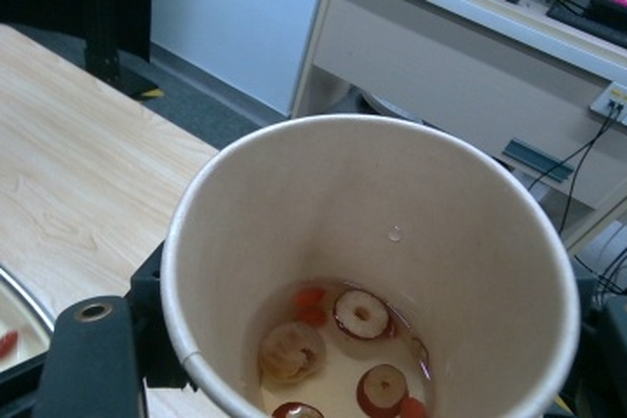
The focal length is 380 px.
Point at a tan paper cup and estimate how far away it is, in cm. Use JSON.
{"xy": [359, 199], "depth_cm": 11.8}
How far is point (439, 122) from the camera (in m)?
1.35
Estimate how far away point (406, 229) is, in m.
0.12
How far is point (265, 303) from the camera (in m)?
0.12
